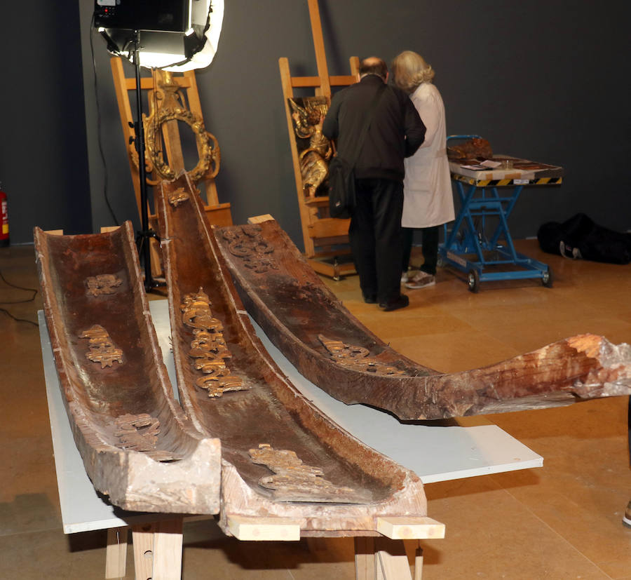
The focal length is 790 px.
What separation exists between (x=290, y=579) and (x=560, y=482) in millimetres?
1317

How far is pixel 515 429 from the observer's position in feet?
12.6

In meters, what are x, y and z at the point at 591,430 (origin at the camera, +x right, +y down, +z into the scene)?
(1.35, 0.69, 3.85)

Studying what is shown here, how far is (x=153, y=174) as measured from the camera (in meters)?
6.09

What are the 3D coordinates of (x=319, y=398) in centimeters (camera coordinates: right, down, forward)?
(1, 37, 272)

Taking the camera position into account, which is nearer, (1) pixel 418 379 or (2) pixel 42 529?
(1) pixel 418 379

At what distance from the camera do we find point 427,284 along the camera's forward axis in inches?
250

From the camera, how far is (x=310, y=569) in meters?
2.80

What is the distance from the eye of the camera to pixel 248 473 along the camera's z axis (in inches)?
80.7

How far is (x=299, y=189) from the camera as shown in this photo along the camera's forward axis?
6.52 metres

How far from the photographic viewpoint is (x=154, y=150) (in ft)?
19.5

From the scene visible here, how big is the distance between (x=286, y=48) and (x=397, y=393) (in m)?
5.23

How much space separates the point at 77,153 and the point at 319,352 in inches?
215

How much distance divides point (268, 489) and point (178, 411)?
0.44 metres

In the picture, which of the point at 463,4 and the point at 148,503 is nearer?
the point at 148,503

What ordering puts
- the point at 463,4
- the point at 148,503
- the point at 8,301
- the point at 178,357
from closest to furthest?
the point at 148,503 → the point at 178,357 → the point at 8,301 → the point at 463,4

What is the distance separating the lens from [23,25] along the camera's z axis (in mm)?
7270

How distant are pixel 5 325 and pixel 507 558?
3806 mm

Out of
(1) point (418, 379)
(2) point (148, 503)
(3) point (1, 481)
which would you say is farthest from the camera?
(3) point (1, 481)

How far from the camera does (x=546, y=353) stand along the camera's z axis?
1839 mm

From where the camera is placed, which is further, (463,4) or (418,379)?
(463,4)

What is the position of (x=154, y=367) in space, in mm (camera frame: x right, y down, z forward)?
(-553, 267, 2705)

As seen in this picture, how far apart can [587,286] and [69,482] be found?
518cm
